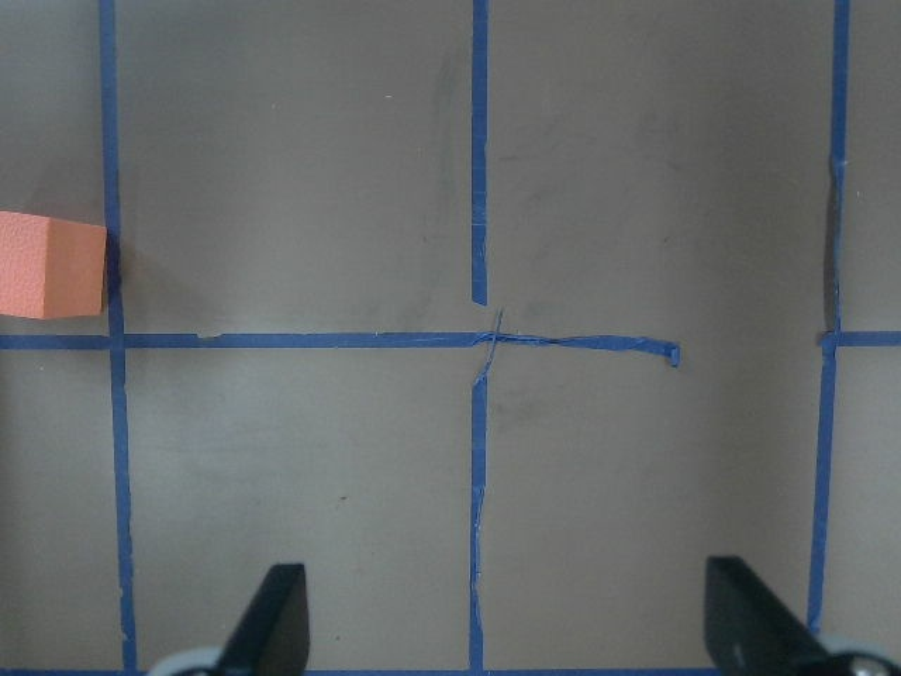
Q1. Give the two-axis move, ignoring depth, that centers the gripper on the orange block @ (51,257). A rough figure will do.
A1. left: 0.24 metres, then up: 0.08 metres

Q2. What forward distance along the gripper's axis separates the fingertips from the orange block @ (51,257)? A rough figure will do.
A2. 0.22 metres

